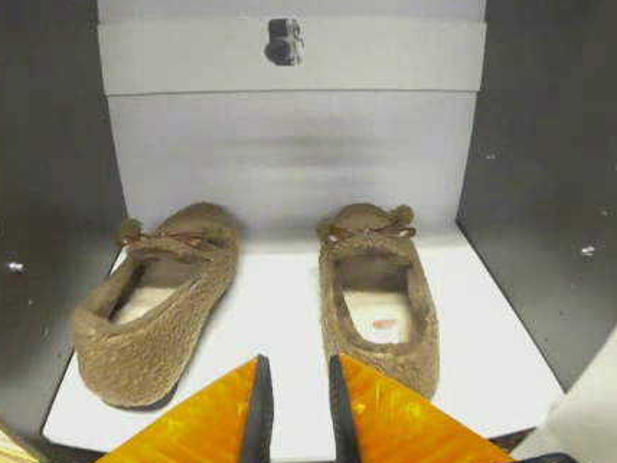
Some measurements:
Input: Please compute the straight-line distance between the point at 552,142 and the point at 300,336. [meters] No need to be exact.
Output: 0.24 meters.
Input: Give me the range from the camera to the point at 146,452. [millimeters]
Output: 96 millimeters.
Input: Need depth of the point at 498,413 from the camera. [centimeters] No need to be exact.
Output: 28 centimeters.
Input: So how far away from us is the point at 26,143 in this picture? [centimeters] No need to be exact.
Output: 26 centimeters.
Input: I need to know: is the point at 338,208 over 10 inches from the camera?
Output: Yes.
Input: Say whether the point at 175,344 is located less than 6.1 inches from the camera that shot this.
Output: No.
